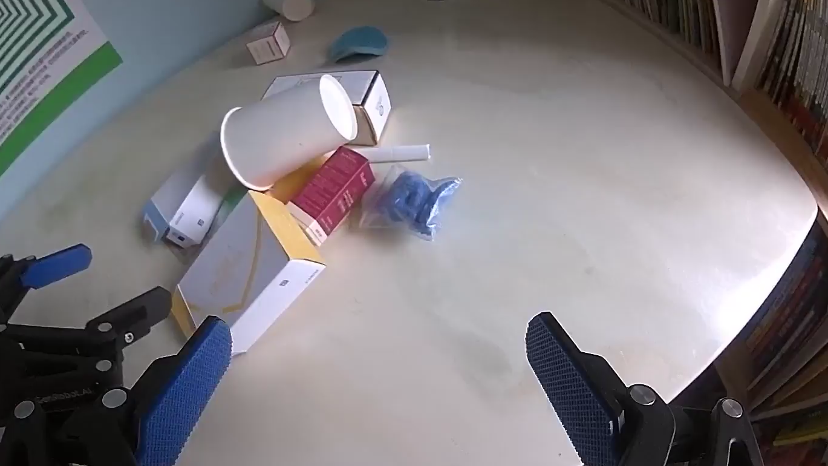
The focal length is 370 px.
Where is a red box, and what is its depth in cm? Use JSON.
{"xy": [344, 176], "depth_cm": 28.0}
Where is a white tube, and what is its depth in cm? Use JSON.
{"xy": [395, 151], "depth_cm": 32.8}
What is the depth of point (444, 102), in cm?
35.8
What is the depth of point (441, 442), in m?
0.202
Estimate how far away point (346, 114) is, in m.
0.286
